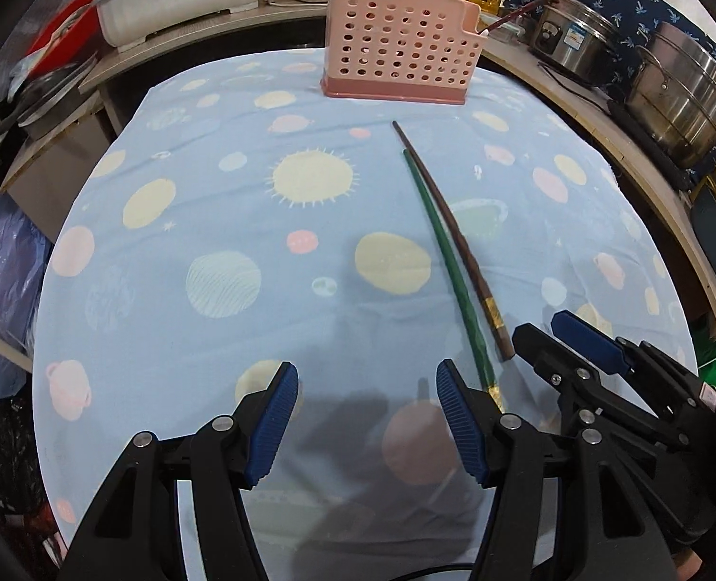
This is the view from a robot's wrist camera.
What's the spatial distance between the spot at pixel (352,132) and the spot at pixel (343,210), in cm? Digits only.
10.3

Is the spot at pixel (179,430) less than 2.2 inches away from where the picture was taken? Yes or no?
No

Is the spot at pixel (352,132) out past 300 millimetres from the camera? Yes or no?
No

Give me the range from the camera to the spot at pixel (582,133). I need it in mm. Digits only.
367

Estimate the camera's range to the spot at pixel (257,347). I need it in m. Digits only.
0.149

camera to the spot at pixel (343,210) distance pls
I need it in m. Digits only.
0.198

